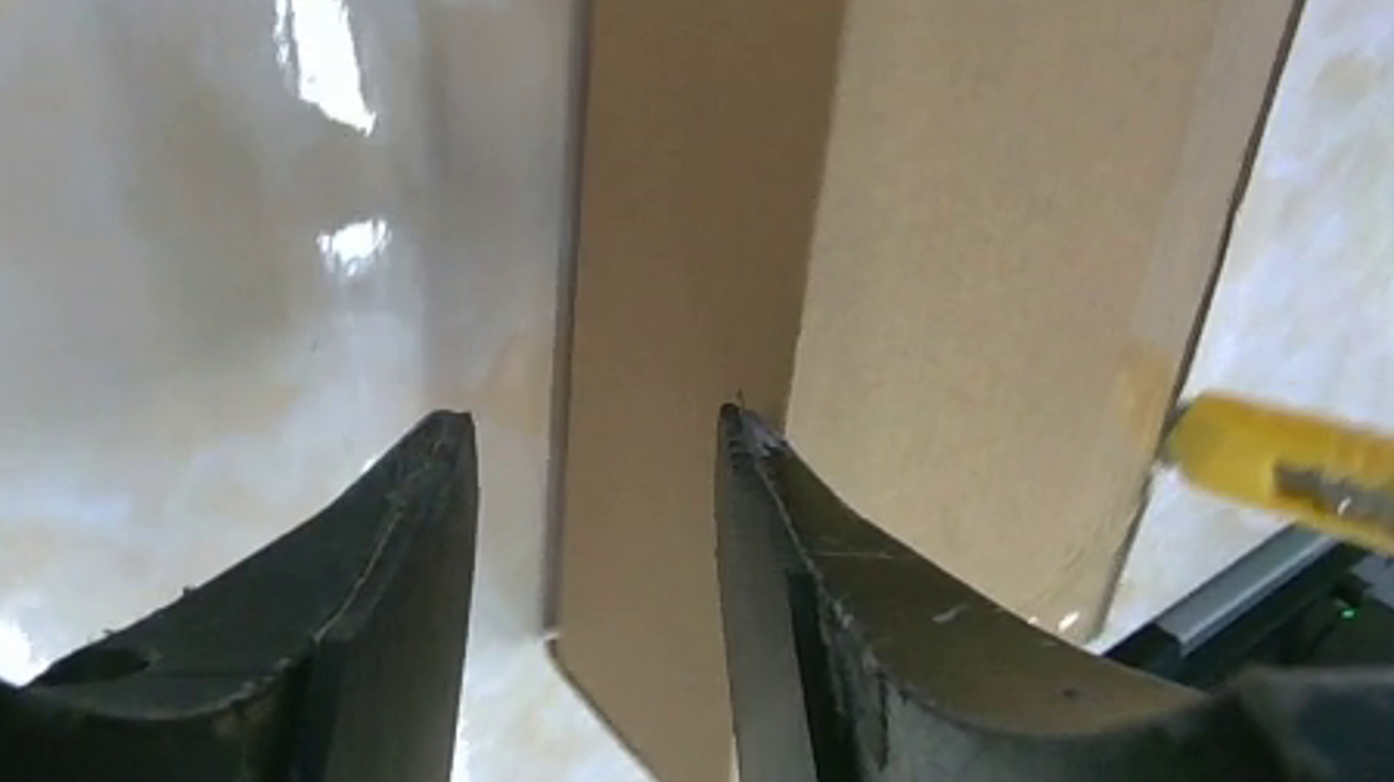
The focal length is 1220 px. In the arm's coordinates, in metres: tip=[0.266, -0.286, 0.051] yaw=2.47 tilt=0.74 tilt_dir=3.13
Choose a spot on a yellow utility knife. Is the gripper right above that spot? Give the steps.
Yellow utility knife: at (1392, 494)
Spot straight below the gripper: (440, 328)
Error right in the picture ≈ 0.110 m
Error up in the picture ≈ -0.024 m
Picture right, in the arm's axes = (cos(yaw), sin(yaw)) = (cos(2.47), sin(2.47)) = (-0.783, 0.622)
Picture up, in the arm's axes = (-sin(yaw), cos(yaw)) = (-0.622, -0.783)
Move = error right · picture right + error up · picture up = 0.110 · (-0.783, 0.622) + (-0.024) · (-0.622, -0.783) = (-0.071, 0.087) m
Target = tip + move = (0.266, -0.286) + (-0.071, 0.087) = (0.195, -0.199) m
Distance to move = √((-0.071)² + 0.087²) = 0.112 m
Lined up (within 0.02 m)? 0.112 ≥ 0.02, so no
